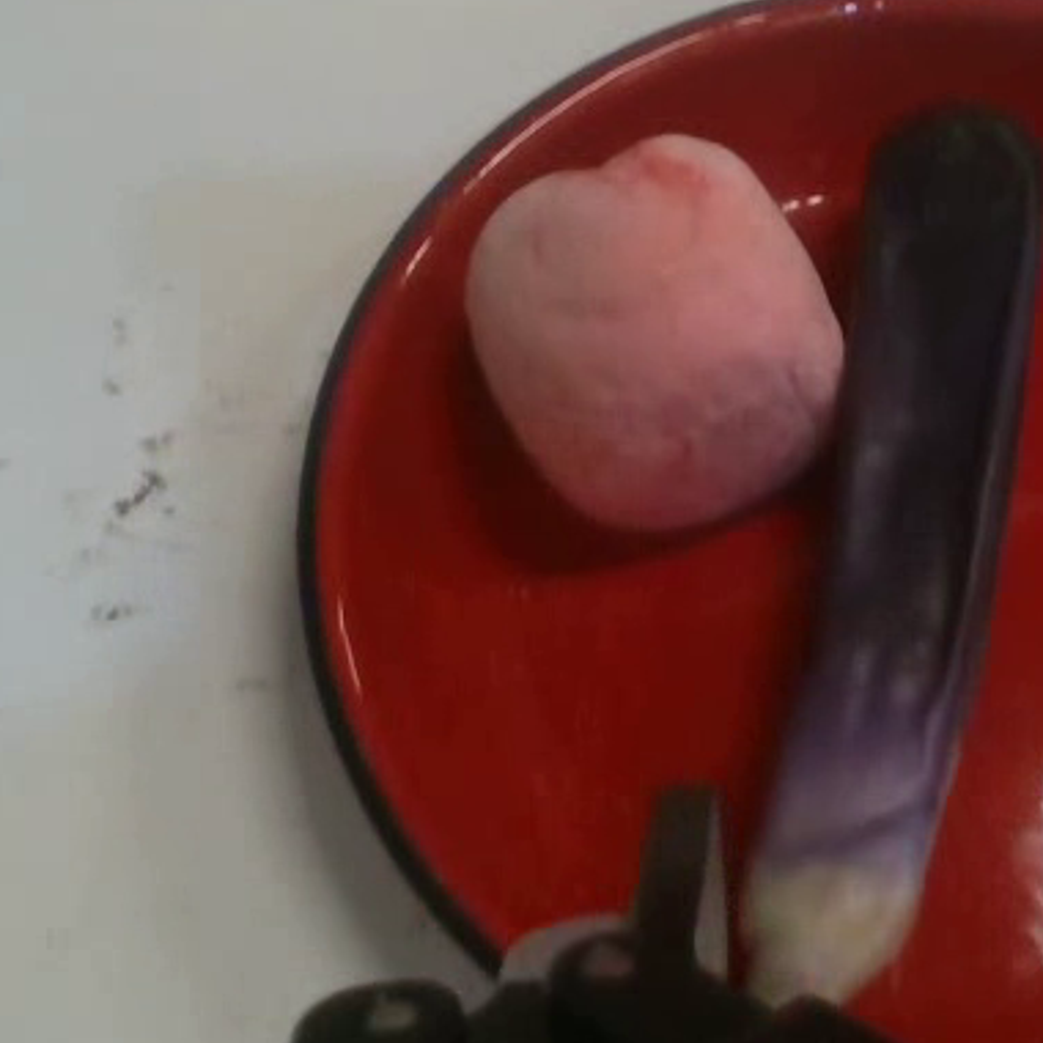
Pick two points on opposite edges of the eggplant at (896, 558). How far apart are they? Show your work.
Real size: about 3.1 cm
Endpoints: (830, 547), (995, 575)
Size in pixels = sqrt((995 - 830)^2 + (575 - 547)^2) = 167 px
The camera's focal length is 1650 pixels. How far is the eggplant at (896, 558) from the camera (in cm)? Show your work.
Distance from the camera = focal length * real size / size in pixels = 1650 * 3.1 / 167 = 30.6 cm
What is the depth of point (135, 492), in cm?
33.7
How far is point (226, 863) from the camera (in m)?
0.302
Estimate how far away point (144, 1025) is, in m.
0.288
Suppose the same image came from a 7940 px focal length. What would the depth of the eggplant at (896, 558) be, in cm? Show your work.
Distance from the camera = focal length * real size / size in pixels = 7940 * 3.1 / 167 = 147.4 cm
